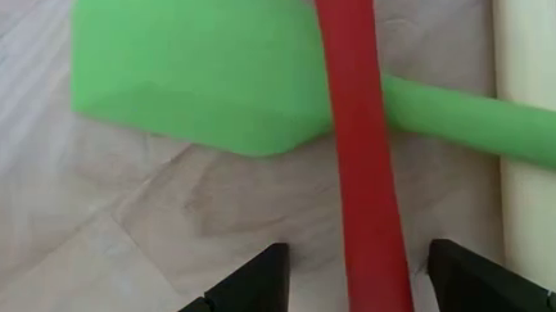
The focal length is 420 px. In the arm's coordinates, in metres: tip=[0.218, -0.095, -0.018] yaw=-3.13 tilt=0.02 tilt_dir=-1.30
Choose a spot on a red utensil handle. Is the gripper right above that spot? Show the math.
Red utensil handle: at (365, 191)
Spot straight below the gripper: (358, 255)
Offset right in the image ≈ -0.001 m
Offset up in the image ≈ 0.024 m
Image right, in the arm's axes = (cos(yaw), sin(yaw)) = (cos(-3.13), sin(-3.13)) = (-1.000, -0.012)
Image up, in the arm's axes = (-sin(yaw), cos(yaw)) = (0.012, -1.000)
Move = offset right × image right + offset up × image up = -0.001 × (-1.000, -0.012) + 0.024 × (0.012, -1.000) = (0.001, -0.024) m
Target = tip + move = (0.218, -0.095) + (0.001, -0.024) = (0.219, -0.119) m
Distance to move = √(0.001² + (-0.024)²) = 0.024 m
Lined up (within 0.02 m)? 0.024 ≥ 0.02, so no
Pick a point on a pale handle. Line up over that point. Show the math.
Pale handle: at (550, 227)
Spot straight below the gripper: (358, 255)
Offset right in the image ≈ 0.036 m
Offset up in the image ≈ 0.019 m
Image right, in the arm's axes = (cos(yaw), sin(yaw)) = (cos(-3.13), sin(-3.13)) = (-1.000, -0.012)
Image up, in the arm's axes = (-sin(yaw), cos(yaw)) = (0.012, -1.000)
Move = offset right × image right + offset up × image up = 0.036 × (-1.000, -0.012) + 0.019 × (0.012, -1.000) = (-0.036, -0.019) m
Target = tip + move = (0.218, -0.095) + (-0.036, -0.019) = (0.182, -0.114) m
Distance to move = √((-0.036)² + (-0.019)²) = 0.041 m
Already lined up (within 0.02 m)? 0.041 ≥ 0.02, so no
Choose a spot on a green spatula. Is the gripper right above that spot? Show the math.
Green spatula: at (202, 63)
Spot straight below the gripper: (358, 255)
Offset right in the image ≈ -0.036 m
Offset up in the image ≈ 0.049 m
Image right, in the arm's axes = (cos(yaw), sin(yaw)) = (cos(-3.13), sin(-3.13)) = (-1.000, -0.012)
Image up, in the arm's axes = (-sin(yaw), cos(yaw)) = (0.012, -1.000)
Move = offset right × image right + offset up × image up = -0.036 × (-1.000, -0.012) + 0.049 × (0.012, -1.000) = (0.037, -0.049) m
Target = tip + move = (0.218, -0.095) + (0.037, -0.049) = (0.255, -0.144) m
Distance to move = √(0.037² + (-0.049)²) = 0.061 m
Lined up (within 0.02 m)? 0.061 ≥ 0.02, so no
